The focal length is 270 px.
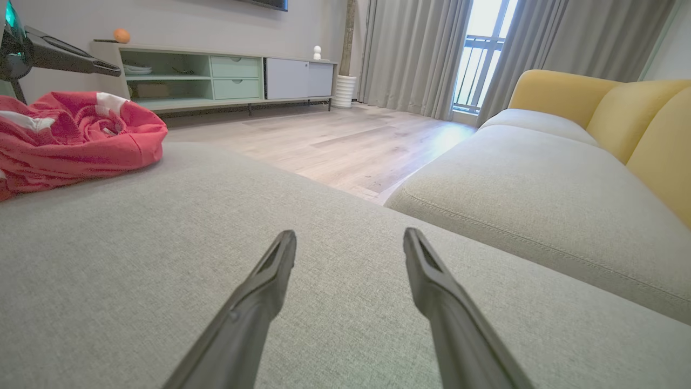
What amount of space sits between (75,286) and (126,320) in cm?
5.9

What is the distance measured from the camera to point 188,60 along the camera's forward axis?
188.8 cm

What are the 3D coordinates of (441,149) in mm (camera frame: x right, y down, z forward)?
(756, -527, 2100)

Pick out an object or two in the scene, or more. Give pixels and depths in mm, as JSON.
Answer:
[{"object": "pale green sideboard", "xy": [216, 75], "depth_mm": 1854}]

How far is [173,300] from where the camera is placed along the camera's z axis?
17.8cm

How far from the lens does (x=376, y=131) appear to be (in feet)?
7.859

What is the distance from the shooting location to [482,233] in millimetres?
429

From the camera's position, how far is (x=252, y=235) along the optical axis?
0.247m

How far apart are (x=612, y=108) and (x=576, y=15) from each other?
1690 millimetres

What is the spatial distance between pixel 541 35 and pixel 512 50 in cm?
27.1

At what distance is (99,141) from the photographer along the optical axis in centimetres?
30.1

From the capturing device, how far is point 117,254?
21.0cm

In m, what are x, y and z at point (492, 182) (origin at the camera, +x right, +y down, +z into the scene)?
(0.282, -0.064, 0.510)

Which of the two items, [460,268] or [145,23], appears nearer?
[460,268]

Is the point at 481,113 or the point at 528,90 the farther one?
the point at 481,113

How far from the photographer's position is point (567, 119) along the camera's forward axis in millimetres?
1809

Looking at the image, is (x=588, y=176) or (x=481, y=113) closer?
(x=588, y=176)

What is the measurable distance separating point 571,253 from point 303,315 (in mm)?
412
